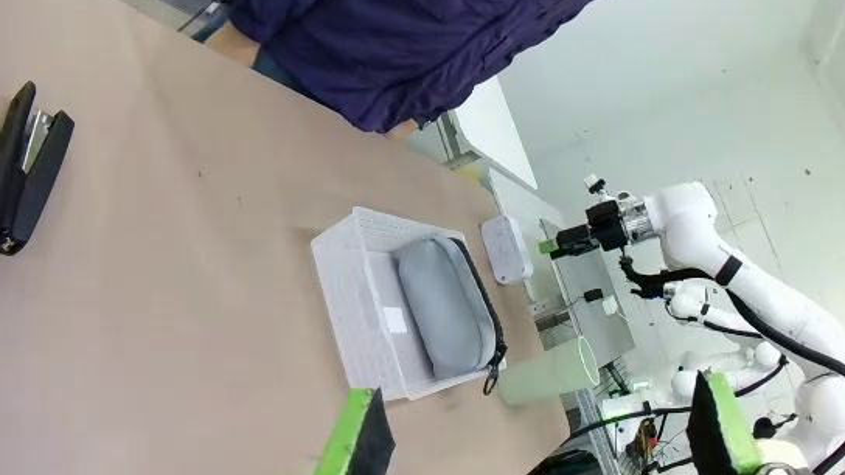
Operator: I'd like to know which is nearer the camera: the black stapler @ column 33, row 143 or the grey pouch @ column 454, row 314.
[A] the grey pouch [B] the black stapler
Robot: B
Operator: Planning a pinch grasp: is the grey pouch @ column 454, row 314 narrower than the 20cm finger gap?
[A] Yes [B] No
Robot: A
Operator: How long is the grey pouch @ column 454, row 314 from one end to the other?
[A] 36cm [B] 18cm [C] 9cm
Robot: B
